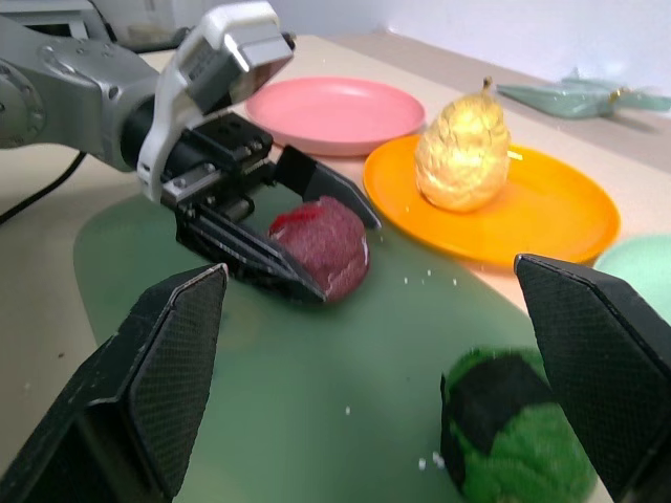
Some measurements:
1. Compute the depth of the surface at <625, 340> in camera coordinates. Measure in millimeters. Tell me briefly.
The estimated depth of the surface at <625, 340> from the camera is 64 mm.
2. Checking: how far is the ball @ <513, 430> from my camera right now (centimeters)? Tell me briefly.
Looking through the camera, the ball @ <513, 430> is about 12.8 cm away.
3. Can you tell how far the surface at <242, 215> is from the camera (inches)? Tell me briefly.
The surface at <242, 215> appears at a camera distance of 9.5 in.
